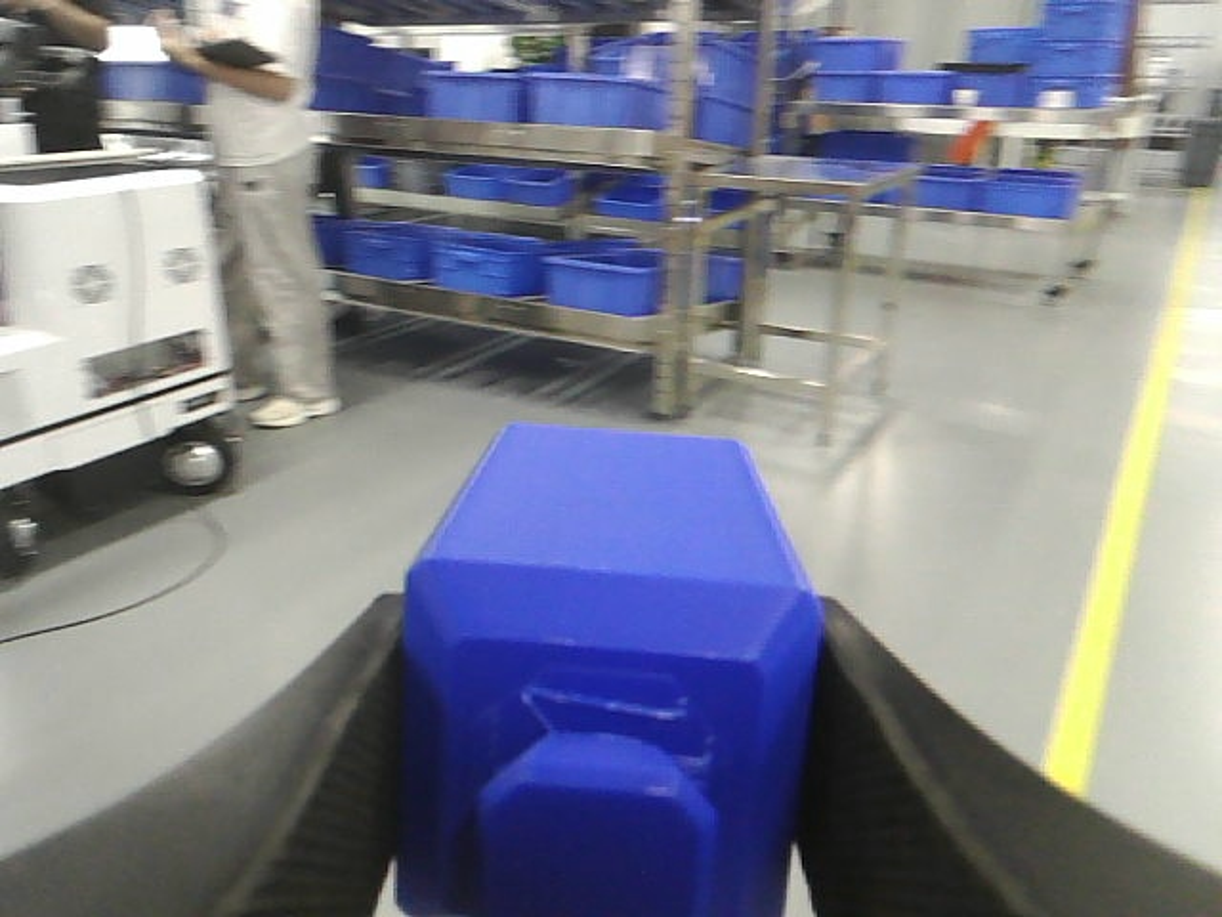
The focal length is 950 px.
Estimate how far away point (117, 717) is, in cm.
170.7
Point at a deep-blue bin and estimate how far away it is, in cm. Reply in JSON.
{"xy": [461, 96], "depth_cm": 303.8}
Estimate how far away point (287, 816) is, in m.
0.073
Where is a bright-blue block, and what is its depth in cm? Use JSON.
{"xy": [608, 583], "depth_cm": 11.2}
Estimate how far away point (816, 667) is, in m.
0.106
